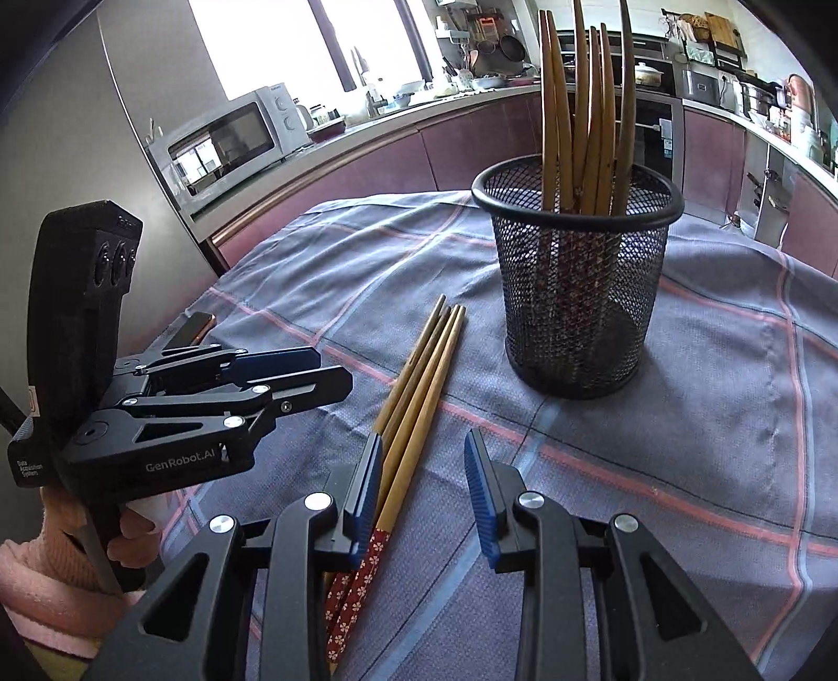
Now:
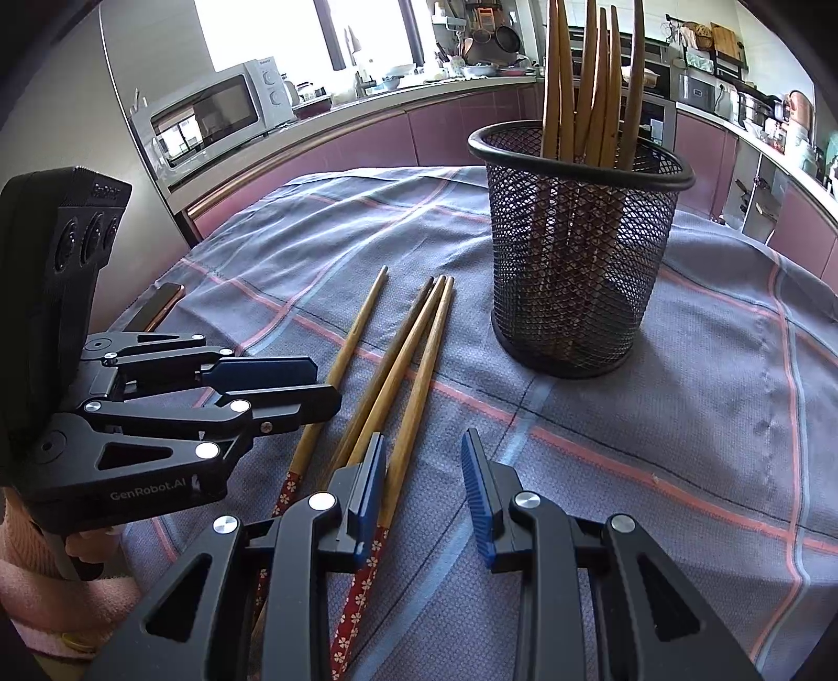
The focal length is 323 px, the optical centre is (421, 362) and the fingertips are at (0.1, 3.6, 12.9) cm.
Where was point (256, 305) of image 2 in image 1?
[287, 336]
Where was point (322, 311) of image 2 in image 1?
[349, 342]
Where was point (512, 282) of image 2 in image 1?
[521, 311]
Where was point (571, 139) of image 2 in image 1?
[570, 171]
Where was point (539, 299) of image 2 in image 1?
[545, 329]
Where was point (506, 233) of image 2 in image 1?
[513, 266]
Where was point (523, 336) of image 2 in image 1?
[533, 362]
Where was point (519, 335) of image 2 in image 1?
[529, 361]
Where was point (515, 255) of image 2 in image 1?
[523, 286]
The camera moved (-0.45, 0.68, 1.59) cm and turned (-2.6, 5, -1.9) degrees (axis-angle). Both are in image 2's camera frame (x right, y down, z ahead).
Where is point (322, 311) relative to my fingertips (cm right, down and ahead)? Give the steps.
Same point in image 1: (349, 342)
Lens distortion: too large to triangulate
Depth: about 19.5 cm
Right of the camera: about -6.3 cm
Down from the camera: about -3.3 cm
Offset = (right, down, depth) - fingertips = (-6.3, -3.3, 19.5) - (0.1, 3.6, 12.9) = (-6.4, -6.9, 6.6) cm
Between the fingers? no
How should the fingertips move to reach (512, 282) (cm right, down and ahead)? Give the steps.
Same point in image 1: (521, 311)
Lens distortion: too large to triangulate
Depth: about 12.5 cm
Right of the camera: about 3.7 cm
Down from the camera: about -3.3 cm
Offset = (right, down, depth) - fingertips = (3.7, -3.3, 12.5) - (0.1, 3.6, 12.9) = (3.6, -6.9, -0.4) cm
Between the fingers? no
